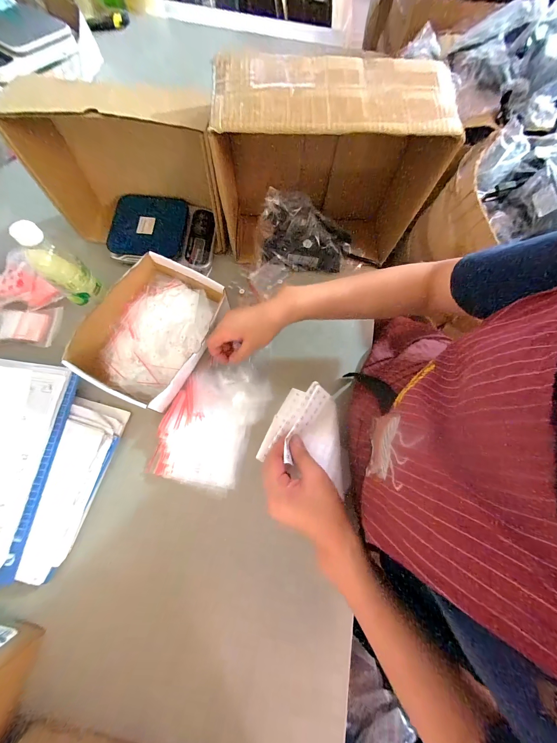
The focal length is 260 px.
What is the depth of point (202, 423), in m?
0.423
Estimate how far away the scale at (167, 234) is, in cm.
52.3
